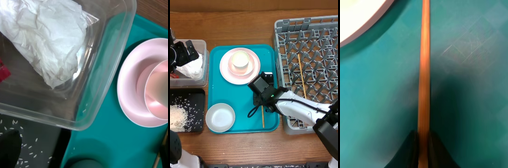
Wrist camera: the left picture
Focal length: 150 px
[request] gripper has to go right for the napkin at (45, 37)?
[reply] no
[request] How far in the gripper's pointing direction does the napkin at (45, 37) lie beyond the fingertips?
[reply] 6.4 inches
